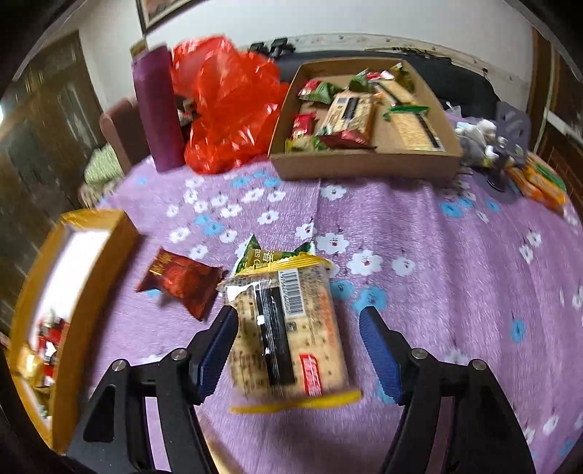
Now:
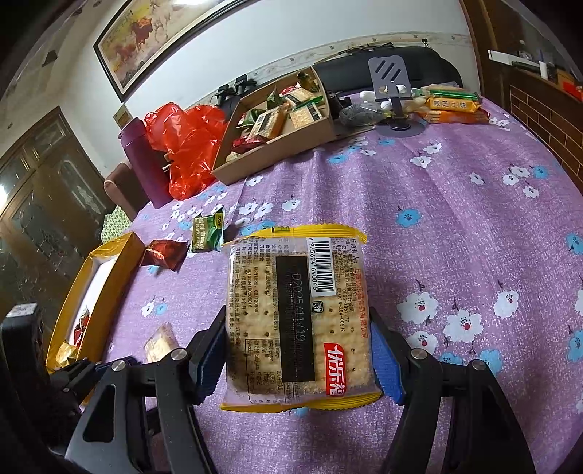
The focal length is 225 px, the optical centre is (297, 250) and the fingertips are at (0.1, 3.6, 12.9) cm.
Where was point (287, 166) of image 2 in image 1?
[388, 192]
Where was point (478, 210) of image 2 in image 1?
[560, 337]
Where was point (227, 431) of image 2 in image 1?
out of view
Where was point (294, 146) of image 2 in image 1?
[402, 167]
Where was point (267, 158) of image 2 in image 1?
[362, 167]
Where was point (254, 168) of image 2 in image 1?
[334, 172]
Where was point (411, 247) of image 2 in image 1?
[516, 367]
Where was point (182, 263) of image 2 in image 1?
[212, 303]
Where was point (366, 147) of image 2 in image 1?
[477, 206]
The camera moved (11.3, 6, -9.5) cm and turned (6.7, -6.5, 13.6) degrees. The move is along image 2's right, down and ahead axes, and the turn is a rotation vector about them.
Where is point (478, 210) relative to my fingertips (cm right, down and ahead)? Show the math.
Same point in image 1: (560, 337)
Lens distortion: too large to triangulate
Estimated depth ≈ 14.4 cm
Right of the camera ≈ 15.6 cm
Down from the camera ≈ -3.5 cm
From the fingertips = (right, down, depth) - fingertips = (15.6, -3.5, 14.4) - (0.1, 3.6, 12.9) = (15.5, -7.1, 1.5) cm
Between the fingers? no
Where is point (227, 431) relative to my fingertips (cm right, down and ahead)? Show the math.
Same point in image 1: out of view, so can't triangulate
Estimated depth ≈ 11.2 cm
Right of the camera ≈ -4.8 cm
Down from the camera ≈ 12.4 cm
From the fingertips = (right, down, depth) - fingertips = (-4.8, 12.4, 11.2) - (0.1, 3.6, 12.9) = (-4.9, 8.8, -1.7) cm
Between the fingers? no
